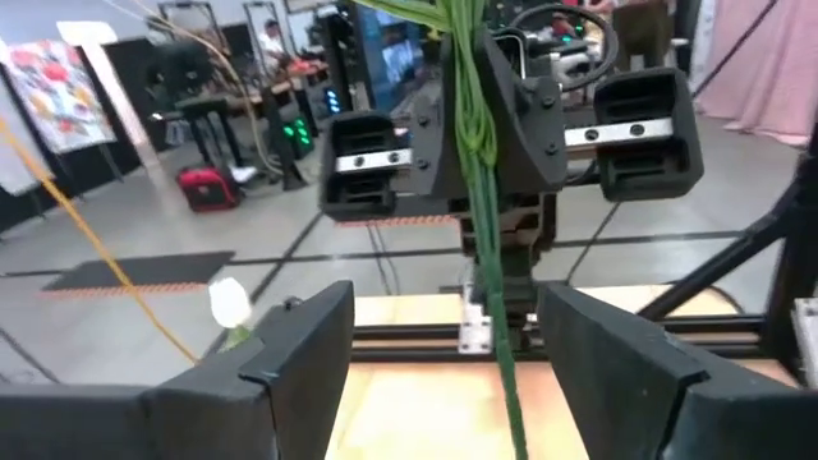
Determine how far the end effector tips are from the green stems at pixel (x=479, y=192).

0.070 m

